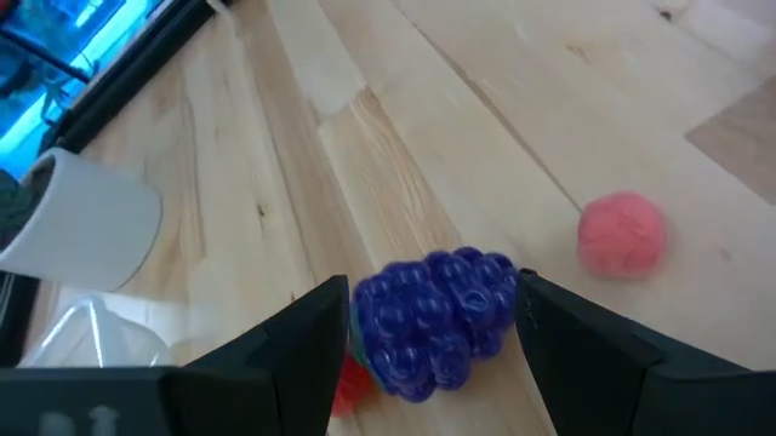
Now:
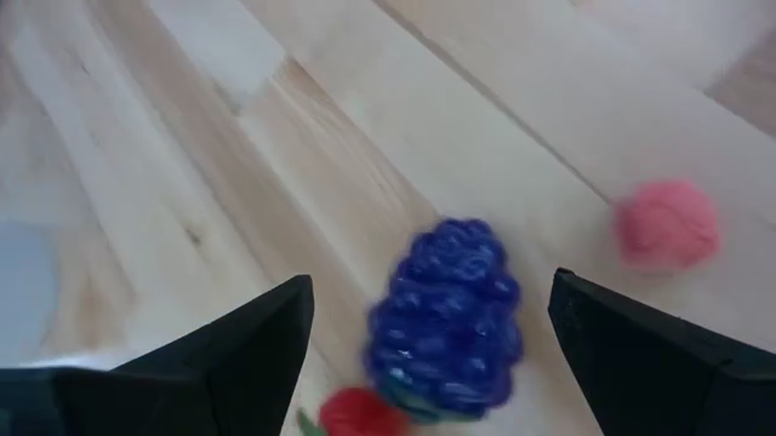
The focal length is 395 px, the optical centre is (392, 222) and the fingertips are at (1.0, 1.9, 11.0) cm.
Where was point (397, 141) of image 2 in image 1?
[430, 156]
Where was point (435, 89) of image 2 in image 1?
[468, 117]
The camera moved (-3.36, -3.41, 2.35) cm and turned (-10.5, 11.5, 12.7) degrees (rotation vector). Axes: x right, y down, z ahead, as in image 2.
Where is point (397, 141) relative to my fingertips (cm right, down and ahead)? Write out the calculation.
Same point in image 1: (430, 156)
Lens distortion: small
With the camera's turn undone = (430, 156) rotated by (10.5, -11.5, -12.7) degrees = (326, 80)
Shift in x = 326 - 397 = -71 px
Pixels from centre = 326 - 392 = -66 px
Depth = (focal length * move right - pixels from centre * move ahead) / shift = (395 * (-3.36) - (-66) * 2.35) / (-71) = (-1327.2 - (-155.1)) / (-71) = -1172.1 / (-71) = 16.5 cm
Right of the camera = (x - centre x) * depth / focal length = (397 - 392) * 16.5 / 395 = 0.2 cm
Down from the camera = (y - centre y) * depth / focal length = (141 - 222) * 16.5 / 395 = -3.4 cm
Offset = (right, down, depth) - fingertips = (0.2, -3.4, 16.5) - (1.0, 1.9, 11.0) = (-0.8, -5.3, 5.5) cm
Is that point where the fingertips would close? no
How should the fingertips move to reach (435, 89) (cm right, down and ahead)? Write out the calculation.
Same point in image 1: (468, 117)
Lens distortion: small
With the camera's turn undone = (468, 117) rotated by (10.5, -11.5, -12.7) degrees = (356, 30)
Shift in x = 356 - 435 = -79 px
Pixels from centre = 356 - 392 = -36 px
Depth = (focal length * move right - pixels from centre * move ahead) / shift = (395 * (-3.36) - (-36) * 2.35) / (-79) = (-1327.2 - (-84.6)) / (-79) = -1242.6 / (-79) = 15.7 cm
Right of the camera = (x - centre x) * depth / focal length = (435 - 392) * 15.7 / 395 = 1.7 cm
Down from the camera = (y - centre y) * depth / focal length = (89 - 222) * 15.7 / 395 = -5.3 cm
Offset = (right, down, depth) - fingertips = (1.7, -5.3, 15.7) - (1.0, 1.9, 11.0) = (0.7, -7.2, 4.7) cm
Is that point where the fingertips would close? no
